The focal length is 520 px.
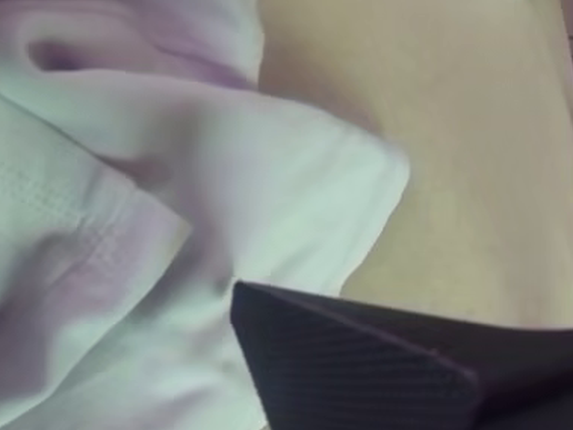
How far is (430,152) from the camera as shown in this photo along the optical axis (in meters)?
0.226

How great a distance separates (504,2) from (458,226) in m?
0.161

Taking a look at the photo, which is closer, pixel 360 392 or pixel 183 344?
pixel 360 392

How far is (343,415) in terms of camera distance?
80mm

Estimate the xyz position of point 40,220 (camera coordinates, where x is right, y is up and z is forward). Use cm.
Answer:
(-4.4, -0.1, 8.7)

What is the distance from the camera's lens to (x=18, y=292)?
3.54 inches

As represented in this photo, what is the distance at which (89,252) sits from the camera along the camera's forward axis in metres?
0.093

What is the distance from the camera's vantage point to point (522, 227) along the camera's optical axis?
0.835ft

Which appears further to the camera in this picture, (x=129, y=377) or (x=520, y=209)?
(x=520, y=209)

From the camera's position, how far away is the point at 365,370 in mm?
74

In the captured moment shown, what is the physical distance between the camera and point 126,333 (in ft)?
0.368

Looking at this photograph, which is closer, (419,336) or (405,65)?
(419,336)

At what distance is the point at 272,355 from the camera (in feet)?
0.330

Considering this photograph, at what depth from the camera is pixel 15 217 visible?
3.33 inches

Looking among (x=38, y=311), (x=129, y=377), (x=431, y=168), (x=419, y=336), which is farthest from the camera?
(x=431, y=168)

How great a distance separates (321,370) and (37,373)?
0.179 feet

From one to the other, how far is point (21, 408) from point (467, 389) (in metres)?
0.084

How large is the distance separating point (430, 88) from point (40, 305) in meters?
0.199

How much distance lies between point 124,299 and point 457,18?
23.9 cm

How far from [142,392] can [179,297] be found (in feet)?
0.082

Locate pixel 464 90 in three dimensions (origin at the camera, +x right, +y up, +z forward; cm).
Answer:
(9.4, 5.8, 24.9)

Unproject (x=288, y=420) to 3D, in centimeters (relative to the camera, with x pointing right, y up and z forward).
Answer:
(0.3, -3.9, 9.6)

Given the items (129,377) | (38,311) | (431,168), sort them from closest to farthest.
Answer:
(38,311) → (129,377) → (431,168)
